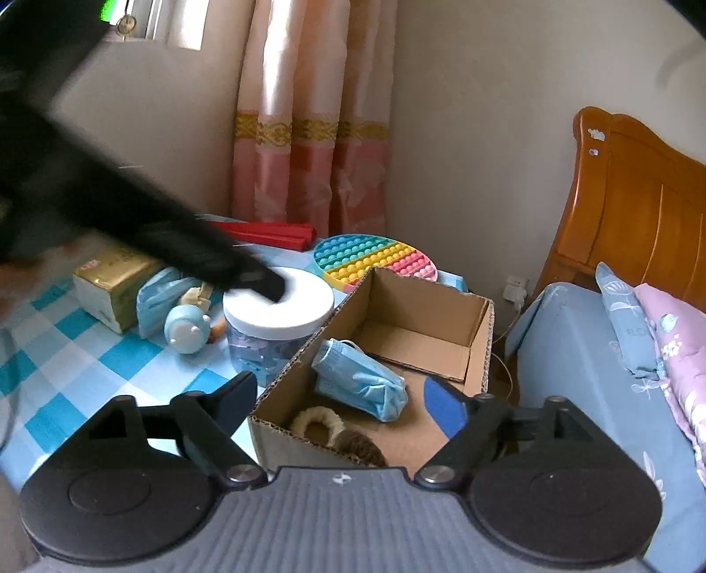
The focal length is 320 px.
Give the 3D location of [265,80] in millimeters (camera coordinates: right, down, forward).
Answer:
(-148, -434, 525)

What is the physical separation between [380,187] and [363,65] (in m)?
0.465

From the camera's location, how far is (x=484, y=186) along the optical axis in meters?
1.022

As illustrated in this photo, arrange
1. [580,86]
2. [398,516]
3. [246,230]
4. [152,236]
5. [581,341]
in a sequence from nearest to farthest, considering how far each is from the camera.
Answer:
[398,516], [152,236], [246,230], [581,341], [580,86]

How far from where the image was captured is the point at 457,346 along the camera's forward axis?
1.153 feet

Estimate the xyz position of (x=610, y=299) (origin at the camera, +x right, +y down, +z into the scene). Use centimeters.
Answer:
(77.8, -1.0, 71.6)

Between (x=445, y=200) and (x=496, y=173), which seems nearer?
(x=496, y=173)

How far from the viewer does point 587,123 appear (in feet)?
2.372

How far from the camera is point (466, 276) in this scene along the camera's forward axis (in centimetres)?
120.8

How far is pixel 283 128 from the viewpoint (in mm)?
568

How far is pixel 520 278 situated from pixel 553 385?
573 millimetres

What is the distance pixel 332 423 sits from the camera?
0.776ft

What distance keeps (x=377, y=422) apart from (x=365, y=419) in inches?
0.42

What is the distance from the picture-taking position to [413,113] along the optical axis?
38.59 inches

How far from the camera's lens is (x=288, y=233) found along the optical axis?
535 mm

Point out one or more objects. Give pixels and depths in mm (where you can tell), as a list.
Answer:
- blue face mask (360, 379): 251 mm
- white-lidded clear jar (278, 304)
- beige scrunchie (316, 419): 242 mm
- dark brown hair scrunchie (360, 448): 229 mm
- open brown cardboard box (479, 335)

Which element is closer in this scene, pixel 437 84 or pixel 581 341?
pixel 581 341

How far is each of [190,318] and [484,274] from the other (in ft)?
3.713
